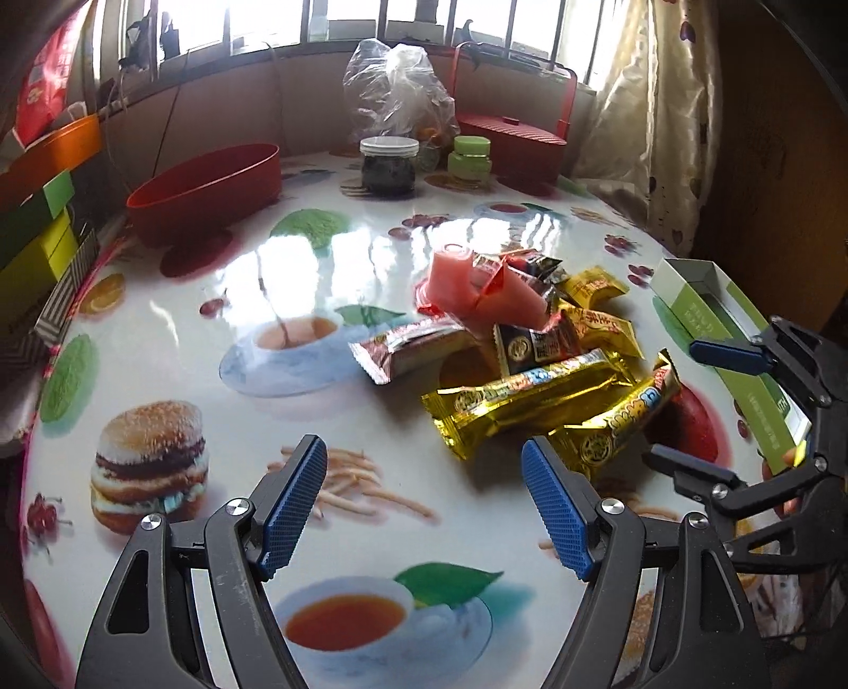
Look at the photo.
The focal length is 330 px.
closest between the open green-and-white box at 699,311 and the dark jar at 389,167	open green-and-white box
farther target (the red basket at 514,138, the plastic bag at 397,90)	red basket
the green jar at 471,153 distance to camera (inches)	14
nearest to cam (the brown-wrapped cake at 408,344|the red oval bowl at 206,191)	brown-wrapped cake
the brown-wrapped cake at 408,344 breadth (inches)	1
